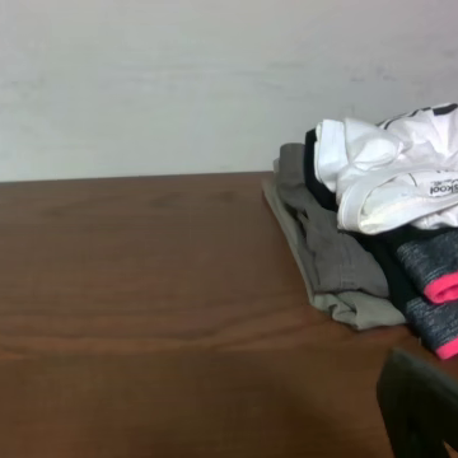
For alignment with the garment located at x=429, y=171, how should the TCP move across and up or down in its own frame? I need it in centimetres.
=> right 22.3 / down 3.4
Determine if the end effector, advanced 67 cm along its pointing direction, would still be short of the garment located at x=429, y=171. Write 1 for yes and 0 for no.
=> 0
